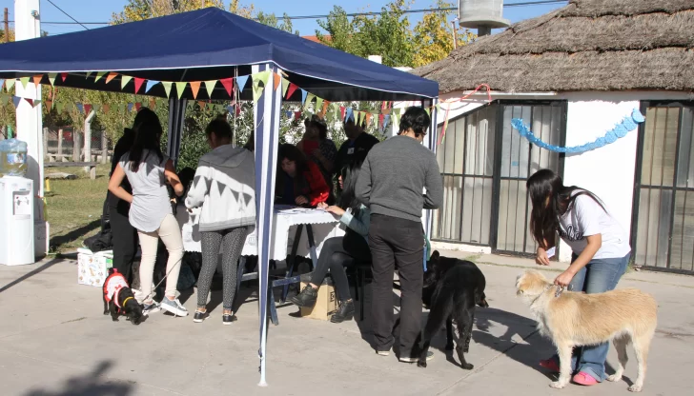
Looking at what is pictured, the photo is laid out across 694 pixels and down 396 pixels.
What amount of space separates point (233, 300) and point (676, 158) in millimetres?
6227

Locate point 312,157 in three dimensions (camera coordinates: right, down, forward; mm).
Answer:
(-442, -514, 8297)

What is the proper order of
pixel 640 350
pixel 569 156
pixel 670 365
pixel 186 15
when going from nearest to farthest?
pixel 640 350 < pixel 670 365 < pixel 186 15 < pixel 569 156

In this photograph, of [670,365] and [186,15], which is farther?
[186,15]

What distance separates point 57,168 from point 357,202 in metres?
26.6

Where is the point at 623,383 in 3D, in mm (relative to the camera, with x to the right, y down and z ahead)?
(2011, 1346, 4746)

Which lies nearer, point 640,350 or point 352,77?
point 640,350

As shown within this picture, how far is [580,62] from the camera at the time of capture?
29.7 ft

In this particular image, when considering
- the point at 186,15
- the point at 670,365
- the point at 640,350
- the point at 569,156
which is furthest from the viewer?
the point at 569,156

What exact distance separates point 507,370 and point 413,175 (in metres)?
1.66

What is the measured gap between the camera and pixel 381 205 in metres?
4.88

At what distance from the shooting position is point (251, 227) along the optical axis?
591 centimetres

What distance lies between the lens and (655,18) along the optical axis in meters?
9.02

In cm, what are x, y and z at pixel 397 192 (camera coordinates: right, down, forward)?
(37, -4, 486)

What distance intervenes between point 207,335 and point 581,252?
3077mm

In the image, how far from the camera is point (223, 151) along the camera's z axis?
5715 mm

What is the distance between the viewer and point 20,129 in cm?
860

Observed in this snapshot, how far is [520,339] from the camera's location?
5.83m

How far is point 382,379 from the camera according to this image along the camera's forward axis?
4.68 m

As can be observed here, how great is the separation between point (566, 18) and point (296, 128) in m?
6.96

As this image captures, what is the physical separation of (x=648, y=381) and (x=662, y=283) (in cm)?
383

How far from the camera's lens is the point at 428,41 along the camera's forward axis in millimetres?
27500

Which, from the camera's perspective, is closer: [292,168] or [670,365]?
[670,365]
